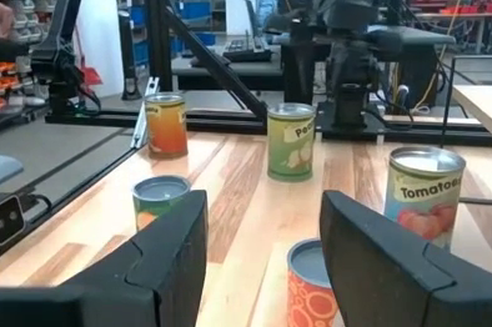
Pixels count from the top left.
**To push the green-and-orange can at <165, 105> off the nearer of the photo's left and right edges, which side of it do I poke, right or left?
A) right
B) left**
A

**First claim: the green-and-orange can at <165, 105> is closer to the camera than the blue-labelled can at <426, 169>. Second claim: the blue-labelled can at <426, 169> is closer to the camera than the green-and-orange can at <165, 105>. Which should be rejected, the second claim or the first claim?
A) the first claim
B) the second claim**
A

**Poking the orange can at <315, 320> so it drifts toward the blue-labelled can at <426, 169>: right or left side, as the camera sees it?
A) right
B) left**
B

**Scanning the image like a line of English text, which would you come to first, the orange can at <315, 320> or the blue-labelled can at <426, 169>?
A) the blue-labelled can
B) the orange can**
B

